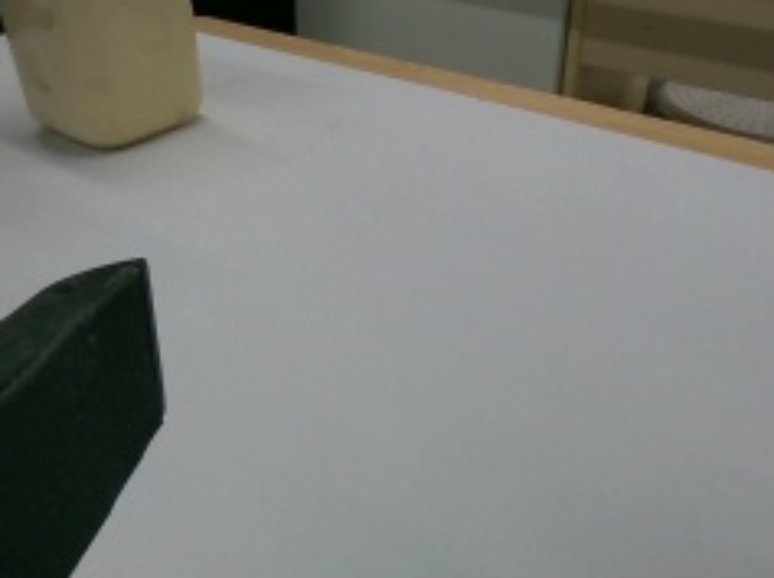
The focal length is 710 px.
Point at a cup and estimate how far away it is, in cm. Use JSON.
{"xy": [96, 4], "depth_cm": 35.6}
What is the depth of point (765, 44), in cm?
132.9
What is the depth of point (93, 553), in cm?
18.2
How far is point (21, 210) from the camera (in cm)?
33.9
